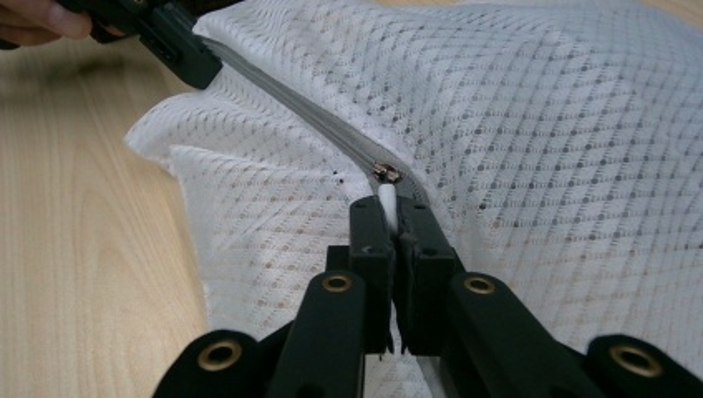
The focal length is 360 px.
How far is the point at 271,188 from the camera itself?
0.150m

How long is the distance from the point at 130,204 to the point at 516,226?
0.623 ft

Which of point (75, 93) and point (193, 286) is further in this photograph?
point (75, 93)

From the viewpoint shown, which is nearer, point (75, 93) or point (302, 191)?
point (302, 191)

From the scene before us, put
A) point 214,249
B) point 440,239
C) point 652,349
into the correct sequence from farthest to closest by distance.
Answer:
point 214,249, point 440,239, point 652,349

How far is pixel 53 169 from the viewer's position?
209 mm

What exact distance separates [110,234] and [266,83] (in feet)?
0.363

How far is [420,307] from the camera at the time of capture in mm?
75

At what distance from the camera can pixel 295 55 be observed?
0.525ft

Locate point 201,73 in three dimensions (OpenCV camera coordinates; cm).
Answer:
(-8.3, -6.9, 19.9)

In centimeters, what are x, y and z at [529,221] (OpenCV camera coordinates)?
(4.9, 0.6, 9.8)

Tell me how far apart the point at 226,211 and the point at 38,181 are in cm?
12.8

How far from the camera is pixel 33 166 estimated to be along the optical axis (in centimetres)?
21.1

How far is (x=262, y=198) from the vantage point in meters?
0.152

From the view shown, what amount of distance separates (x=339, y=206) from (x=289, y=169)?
0.108 ft

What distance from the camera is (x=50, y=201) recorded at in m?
0.196

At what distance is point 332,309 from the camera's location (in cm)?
6.2

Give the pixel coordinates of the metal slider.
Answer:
[385, 173]
